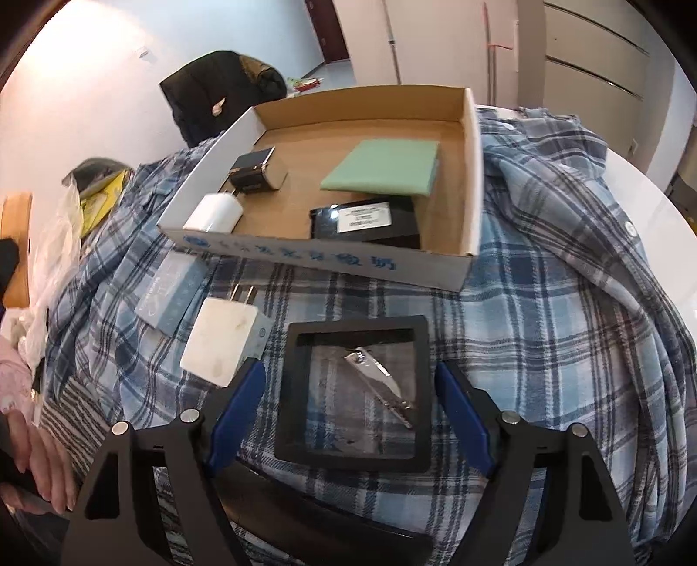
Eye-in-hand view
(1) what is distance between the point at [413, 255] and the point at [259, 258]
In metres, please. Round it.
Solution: 0.11 m.
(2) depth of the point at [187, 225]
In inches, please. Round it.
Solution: 7 in.
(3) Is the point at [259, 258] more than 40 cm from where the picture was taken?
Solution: No.
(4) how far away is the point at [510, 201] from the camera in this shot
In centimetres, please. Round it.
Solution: 15 cm.
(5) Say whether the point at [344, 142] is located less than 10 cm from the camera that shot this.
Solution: No.
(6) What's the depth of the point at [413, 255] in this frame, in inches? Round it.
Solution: 5 in.
